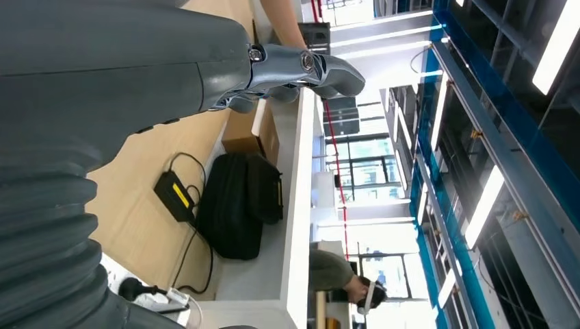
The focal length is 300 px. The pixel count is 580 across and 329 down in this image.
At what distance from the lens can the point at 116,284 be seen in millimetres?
441
